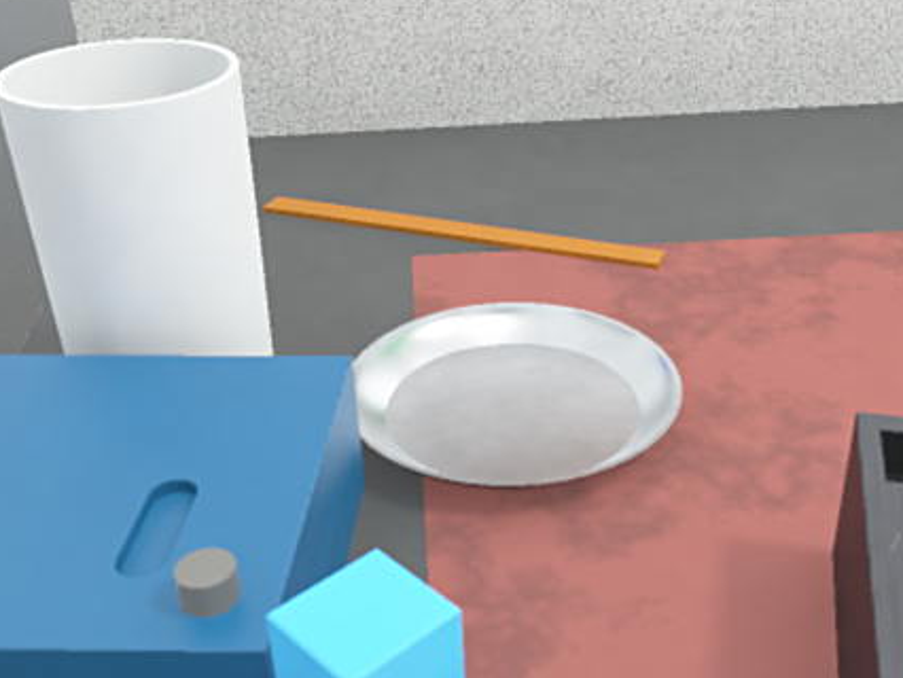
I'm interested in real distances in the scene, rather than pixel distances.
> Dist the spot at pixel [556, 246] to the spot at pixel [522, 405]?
0.171 metres
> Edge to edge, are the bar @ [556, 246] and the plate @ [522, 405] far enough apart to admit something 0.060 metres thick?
yes
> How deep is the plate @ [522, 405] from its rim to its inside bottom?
0.013 metres
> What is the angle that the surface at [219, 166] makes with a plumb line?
1°
